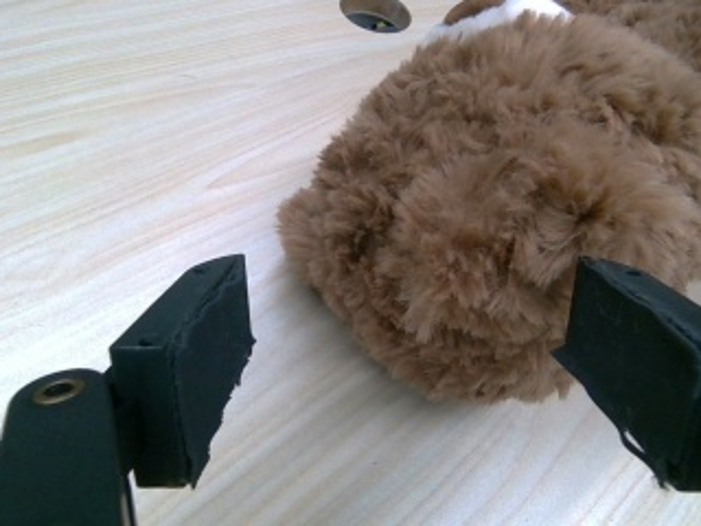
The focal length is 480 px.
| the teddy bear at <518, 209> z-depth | 115mm |
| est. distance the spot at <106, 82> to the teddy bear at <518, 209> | 226mm |
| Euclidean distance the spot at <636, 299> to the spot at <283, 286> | 146mm |
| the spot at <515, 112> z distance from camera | 121mm |
